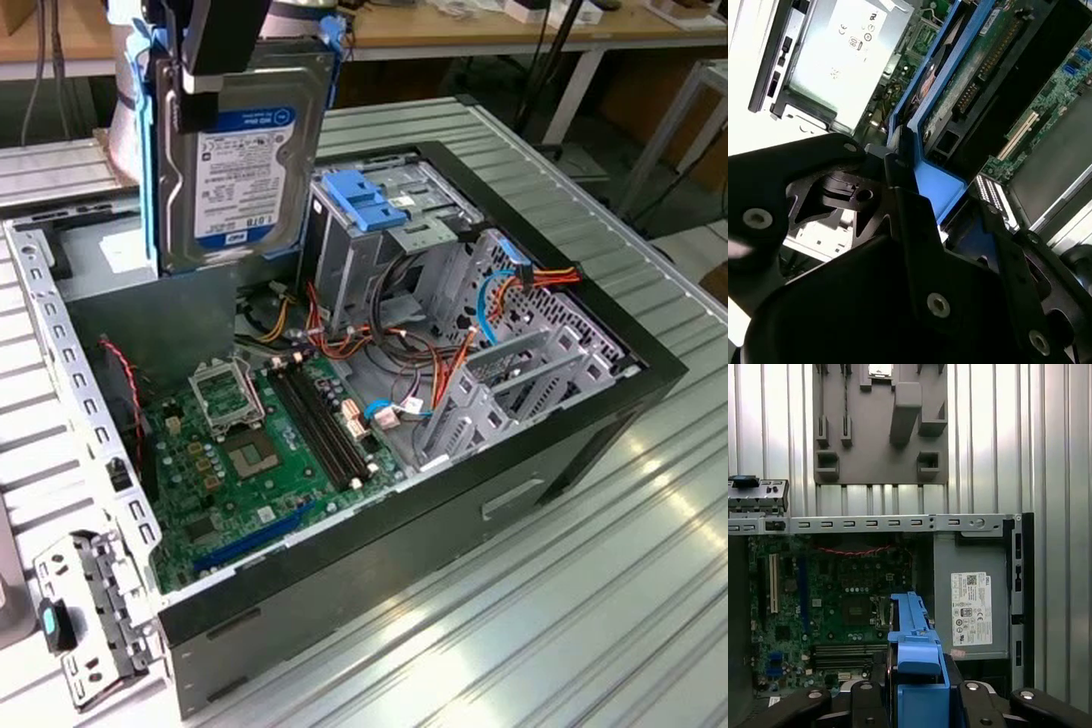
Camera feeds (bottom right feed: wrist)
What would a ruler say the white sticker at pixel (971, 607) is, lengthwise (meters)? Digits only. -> 0.077
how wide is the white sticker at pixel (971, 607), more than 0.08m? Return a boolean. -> False
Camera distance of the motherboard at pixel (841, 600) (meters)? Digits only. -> 0.450
